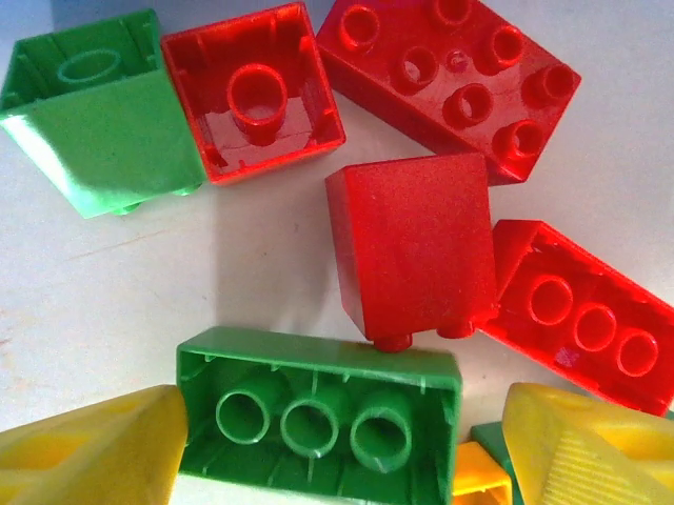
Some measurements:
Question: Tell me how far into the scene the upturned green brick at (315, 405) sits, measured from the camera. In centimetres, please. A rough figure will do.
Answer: 10 centimetres

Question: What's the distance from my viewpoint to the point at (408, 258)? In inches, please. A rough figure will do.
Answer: 4 inches

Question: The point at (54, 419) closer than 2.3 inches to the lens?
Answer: no

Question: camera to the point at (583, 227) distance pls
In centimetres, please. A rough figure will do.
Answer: 13 centimetres

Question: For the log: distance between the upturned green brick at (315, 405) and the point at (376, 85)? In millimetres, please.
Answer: 76 millimetres

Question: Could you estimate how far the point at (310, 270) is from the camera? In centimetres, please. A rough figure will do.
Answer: 12 centimetres

